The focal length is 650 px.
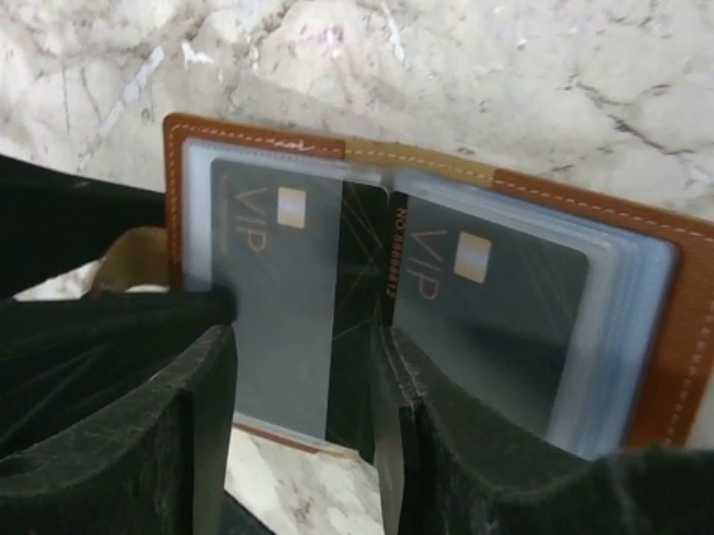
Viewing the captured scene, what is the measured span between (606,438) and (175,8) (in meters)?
0.193

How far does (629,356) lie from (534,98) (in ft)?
0.202

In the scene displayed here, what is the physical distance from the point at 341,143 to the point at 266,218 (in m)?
0.030

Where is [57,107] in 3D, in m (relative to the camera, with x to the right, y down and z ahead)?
(-0.140, -0.075, 0.297)

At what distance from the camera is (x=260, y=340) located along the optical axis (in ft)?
0.659

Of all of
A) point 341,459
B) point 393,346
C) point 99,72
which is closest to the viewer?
point 393,346

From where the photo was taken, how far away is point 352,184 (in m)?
0.171

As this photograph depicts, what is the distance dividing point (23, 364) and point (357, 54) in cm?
11.9

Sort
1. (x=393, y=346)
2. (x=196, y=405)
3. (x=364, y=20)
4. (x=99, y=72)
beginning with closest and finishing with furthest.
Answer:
1. (x=196, y=405)
2. (x=393, y=346)
3. (x=364, y=20)
4. (x=99, y=72)

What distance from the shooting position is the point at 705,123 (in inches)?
5.13

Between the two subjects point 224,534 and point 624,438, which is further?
point 224,534

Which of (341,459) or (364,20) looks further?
(341,459)

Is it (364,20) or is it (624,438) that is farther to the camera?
(364,20)

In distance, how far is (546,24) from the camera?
0.146 m

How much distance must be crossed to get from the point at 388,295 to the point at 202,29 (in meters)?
0.117

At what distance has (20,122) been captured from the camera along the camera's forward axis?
1.077 ft

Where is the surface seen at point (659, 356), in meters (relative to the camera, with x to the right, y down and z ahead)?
(0.063, 0.019, 0.137)

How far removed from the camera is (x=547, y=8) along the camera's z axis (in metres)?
0.144

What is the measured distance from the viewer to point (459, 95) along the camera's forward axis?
16.4 cm

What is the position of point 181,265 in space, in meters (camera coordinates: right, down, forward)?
(-0.055, -0.001, 0.202)

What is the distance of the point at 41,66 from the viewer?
300 millimetres

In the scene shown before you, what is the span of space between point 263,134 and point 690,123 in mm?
107

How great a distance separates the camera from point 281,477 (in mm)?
252
